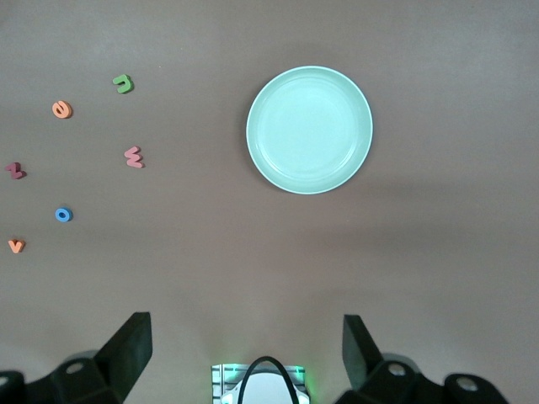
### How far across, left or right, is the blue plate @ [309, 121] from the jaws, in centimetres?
right: 7.6 centimetres

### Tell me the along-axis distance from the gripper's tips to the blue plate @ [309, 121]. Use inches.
15.1 inches

